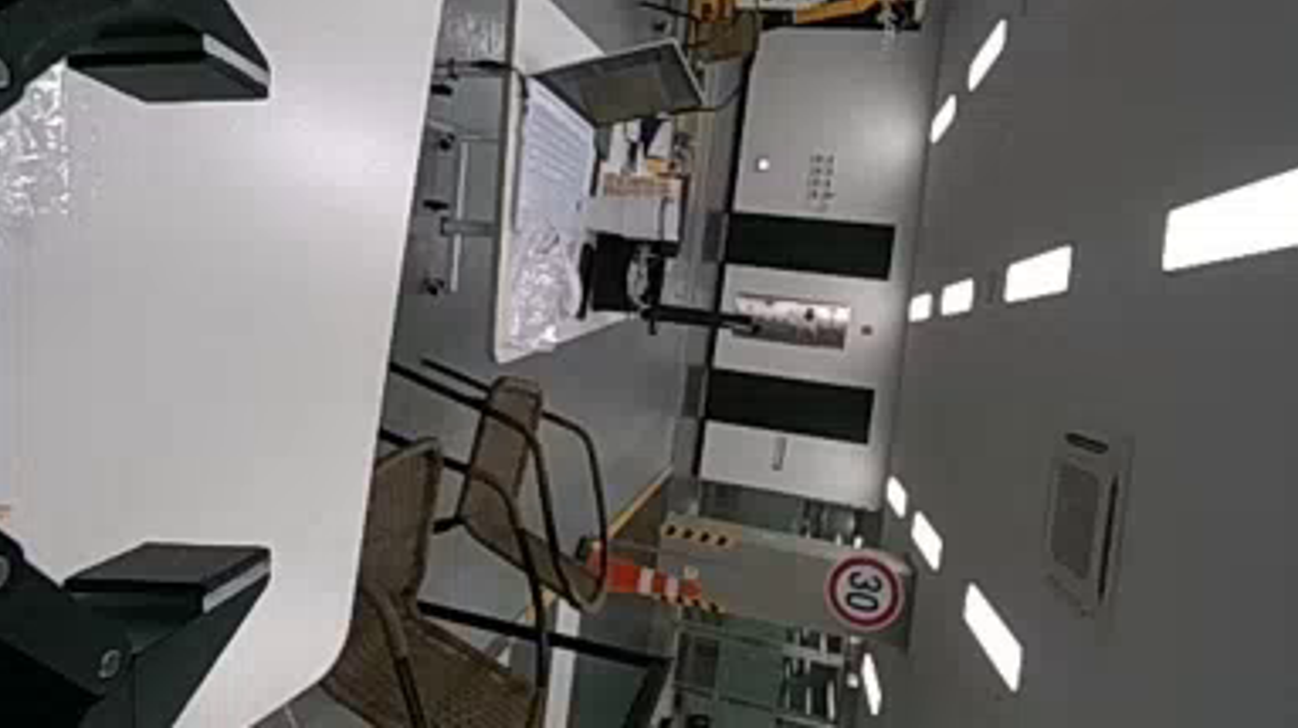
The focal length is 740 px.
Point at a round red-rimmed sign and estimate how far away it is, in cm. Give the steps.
Location: (865, 584)
Edge pixels: (828, 594), (903, 594)
Apparent span = 903 − 828 = 75 px
Physical span ≈ 43.6 cm
Distance = focal length × physical span / apparent span = 740 × 43.6 / 75 = 430.2 cm
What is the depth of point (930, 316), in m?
8.509
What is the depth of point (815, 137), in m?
10.082
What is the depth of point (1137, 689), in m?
2.983
